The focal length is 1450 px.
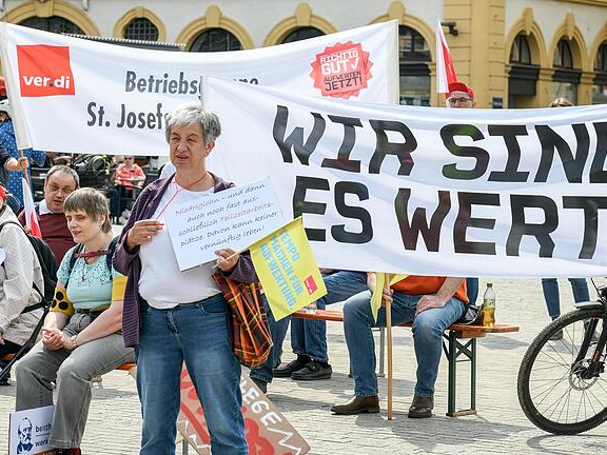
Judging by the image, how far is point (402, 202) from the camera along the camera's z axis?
787 cm

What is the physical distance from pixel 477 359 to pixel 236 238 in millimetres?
5419

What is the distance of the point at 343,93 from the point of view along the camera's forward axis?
10598 millimetres

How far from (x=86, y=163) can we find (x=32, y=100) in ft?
52.5

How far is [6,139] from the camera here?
13355mm

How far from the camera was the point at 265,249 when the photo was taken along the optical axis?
5930mm

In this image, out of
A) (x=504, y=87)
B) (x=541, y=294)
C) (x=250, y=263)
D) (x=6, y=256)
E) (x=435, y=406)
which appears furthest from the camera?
(x=504, y=87)

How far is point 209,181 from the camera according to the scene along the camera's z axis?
6.09 m

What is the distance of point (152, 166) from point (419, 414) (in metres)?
24.1

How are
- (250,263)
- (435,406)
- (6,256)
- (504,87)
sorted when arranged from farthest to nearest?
(504,87) > (435,406) > (6,256) > (250,263)

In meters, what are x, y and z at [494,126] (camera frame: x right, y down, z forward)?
(1.03, -0.54, 7.76)

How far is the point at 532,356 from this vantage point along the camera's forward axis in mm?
7952

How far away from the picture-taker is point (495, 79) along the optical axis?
37095 millimetres

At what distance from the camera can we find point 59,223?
9809 mm

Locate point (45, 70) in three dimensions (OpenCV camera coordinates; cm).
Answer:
(-187, -114, 1055)

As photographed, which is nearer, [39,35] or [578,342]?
[578,342]

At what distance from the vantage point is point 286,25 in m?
38.9

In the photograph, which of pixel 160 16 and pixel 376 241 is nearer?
pixel 376 241

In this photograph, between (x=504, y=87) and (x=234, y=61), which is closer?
(x=234, y=61)

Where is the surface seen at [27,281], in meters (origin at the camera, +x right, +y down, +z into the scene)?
(-1.45, 0.29, 7.64)

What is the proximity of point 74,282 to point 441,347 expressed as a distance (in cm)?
226

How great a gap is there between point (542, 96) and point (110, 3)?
40.5 ft

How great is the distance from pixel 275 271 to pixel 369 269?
199 centimetres
